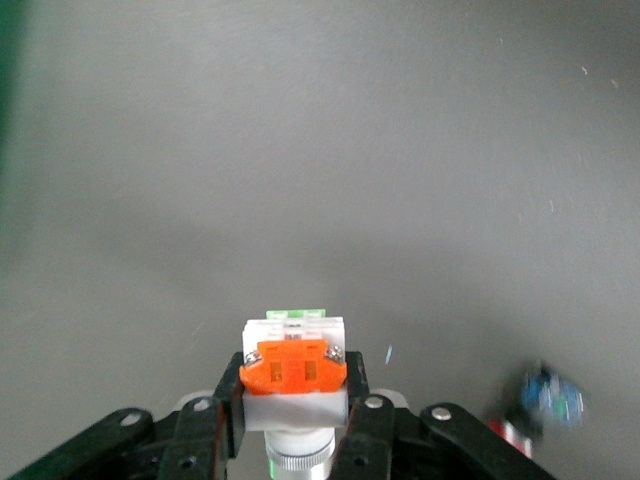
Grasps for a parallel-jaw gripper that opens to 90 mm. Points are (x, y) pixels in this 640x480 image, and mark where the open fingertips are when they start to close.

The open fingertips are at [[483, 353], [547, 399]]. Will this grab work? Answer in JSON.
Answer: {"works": false, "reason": "finger_hits_object"}

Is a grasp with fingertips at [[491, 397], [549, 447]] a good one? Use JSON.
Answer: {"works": true}

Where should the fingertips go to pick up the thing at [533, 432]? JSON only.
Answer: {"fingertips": [[493, 395], [590, 411]]}

